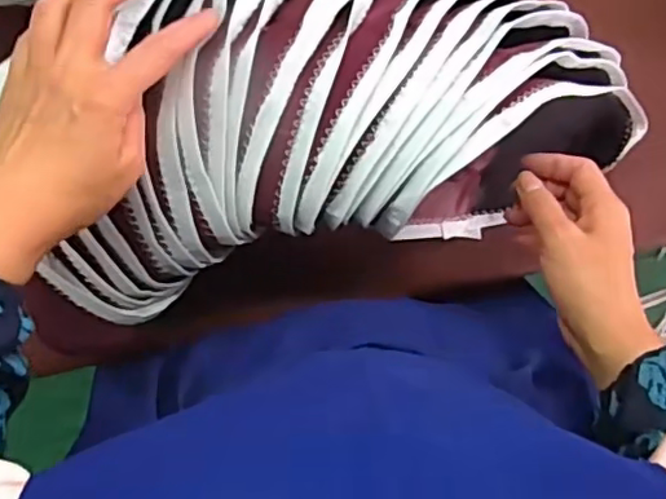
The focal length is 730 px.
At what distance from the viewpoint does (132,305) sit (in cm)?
51.1

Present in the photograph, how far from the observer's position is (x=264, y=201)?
0.473 m

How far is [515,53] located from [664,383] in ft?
0.717

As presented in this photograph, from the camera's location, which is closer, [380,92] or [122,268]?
[380,92]

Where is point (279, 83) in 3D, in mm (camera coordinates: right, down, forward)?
(-32, -102, 441)

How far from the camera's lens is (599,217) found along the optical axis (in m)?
0.479

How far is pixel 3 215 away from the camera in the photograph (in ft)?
1.199

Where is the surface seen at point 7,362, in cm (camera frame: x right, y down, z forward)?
(-16.1, 5.5, 37.2)

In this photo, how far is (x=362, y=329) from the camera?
1.567 feet

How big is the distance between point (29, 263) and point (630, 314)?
35.2 cm

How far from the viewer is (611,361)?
0.449 m

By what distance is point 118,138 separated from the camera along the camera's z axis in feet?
1.293

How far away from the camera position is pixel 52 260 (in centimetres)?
48.4

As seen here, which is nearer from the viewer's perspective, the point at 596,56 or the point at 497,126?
the point at 497,126

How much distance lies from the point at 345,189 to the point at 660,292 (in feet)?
3.860

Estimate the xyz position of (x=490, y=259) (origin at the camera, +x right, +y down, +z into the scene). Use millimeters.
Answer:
(133, 7, 613)

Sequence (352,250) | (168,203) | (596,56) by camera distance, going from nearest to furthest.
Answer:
(168,203)
(596,56)
(352,250)

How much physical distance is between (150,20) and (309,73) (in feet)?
0.347

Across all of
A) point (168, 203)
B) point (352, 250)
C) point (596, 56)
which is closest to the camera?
point (168, 203)

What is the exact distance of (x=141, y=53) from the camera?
15.71 inches

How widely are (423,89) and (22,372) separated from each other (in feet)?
0.901

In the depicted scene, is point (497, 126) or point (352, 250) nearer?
point (497, 126)

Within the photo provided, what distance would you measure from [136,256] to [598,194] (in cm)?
31.3
